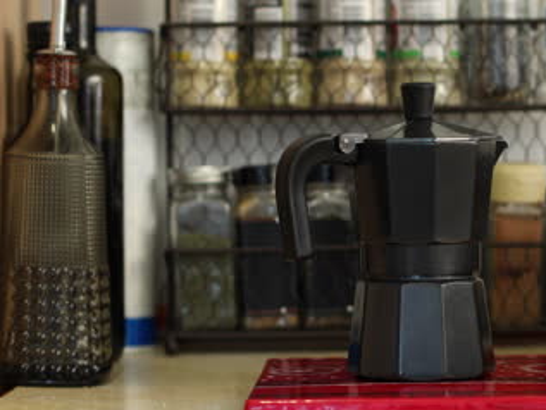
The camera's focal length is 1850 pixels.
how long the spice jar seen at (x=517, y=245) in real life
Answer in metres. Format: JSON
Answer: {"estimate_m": 0.11}
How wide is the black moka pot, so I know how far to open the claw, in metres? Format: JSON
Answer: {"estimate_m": 0.11}
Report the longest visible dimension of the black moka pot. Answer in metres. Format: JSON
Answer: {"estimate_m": 0.17}
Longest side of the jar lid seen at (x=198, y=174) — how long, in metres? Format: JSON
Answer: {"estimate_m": 0.04}
